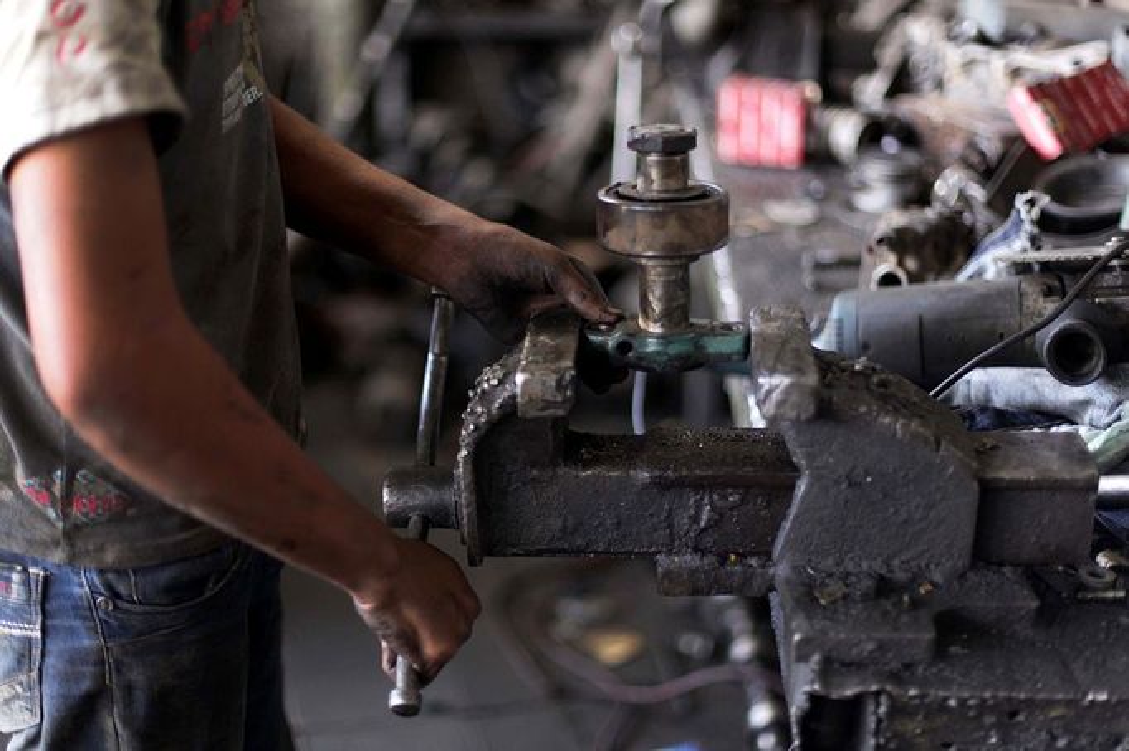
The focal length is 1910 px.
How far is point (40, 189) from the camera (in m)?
1.032
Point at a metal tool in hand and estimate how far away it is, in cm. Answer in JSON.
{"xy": [424, 459], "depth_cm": 132.9}
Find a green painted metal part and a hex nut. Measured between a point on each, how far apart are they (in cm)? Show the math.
Green painted metal part: at (671, 346), depth ≈ 126.7 cm
Hex nut: at (662, 139), depth ≈ 120.9 cm
Difference across the image ≈ 13.0 cm
Depth difference = 126.7 - 120.9 = 5.8 cm
Distance = √(difference across the image² + depth difference²) = √(13.0² + 5.8²) = 14.2 cm
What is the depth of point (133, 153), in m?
1.047
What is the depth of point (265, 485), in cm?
110.0
